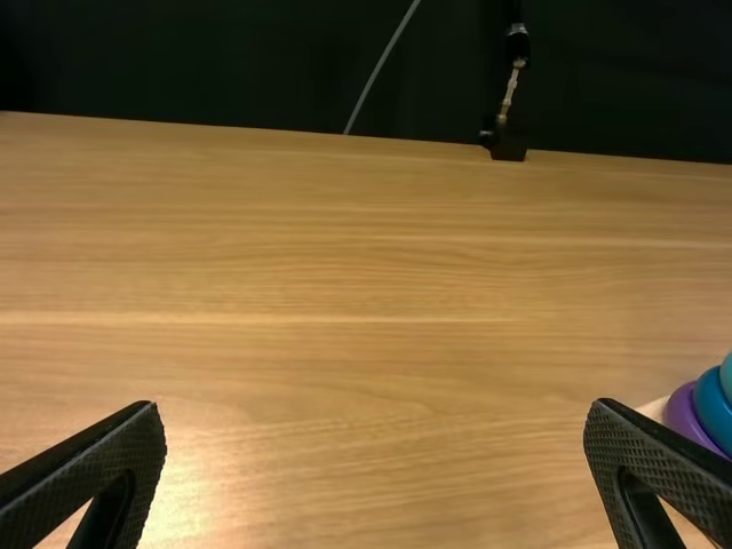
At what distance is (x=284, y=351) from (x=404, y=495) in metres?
0.115

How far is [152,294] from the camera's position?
0.315m

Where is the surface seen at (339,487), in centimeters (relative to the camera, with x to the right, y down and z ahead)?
(-1.5, 10.8, 22.3)

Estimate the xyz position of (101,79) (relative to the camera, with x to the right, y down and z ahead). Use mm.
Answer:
(-328, -236, 541)

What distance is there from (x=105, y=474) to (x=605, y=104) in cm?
84.6

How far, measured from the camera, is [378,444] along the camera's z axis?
9.62 inches

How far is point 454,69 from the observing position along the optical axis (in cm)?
65.4

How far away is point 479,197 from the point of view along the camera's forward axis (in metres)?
0.499

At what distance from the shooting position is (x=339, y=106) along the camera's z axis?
630mm

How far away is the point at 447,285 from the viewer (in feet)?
1.198

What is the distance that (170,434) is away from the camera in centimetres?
23.4

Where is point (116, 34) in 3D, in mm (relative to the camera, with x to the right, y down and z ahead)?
(-296, -277, 516)

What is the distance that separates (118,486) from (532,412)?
0.254 metres

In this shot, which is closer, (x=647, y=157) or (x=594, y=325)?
(x=594, y=325)

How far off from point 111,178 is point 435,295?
1.093 feet

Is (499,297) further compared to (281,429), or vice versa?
(499,297)

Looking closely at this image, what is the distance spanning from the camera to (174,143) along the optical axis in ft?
1.688

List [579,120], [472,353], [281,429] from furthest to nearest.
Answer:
[579,120]
[472,353]
[281,429]

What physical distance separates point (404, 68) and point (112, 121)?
0.395 metres

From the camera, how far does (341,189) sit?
1.556ft

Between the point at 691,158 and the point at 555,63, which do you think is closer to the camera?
the point at 555,63

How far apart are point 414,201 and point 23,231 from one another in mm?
346

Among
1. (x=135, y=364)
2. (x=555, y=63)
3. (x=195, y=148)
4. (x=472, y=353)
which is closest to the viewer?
(x=135, y=364)
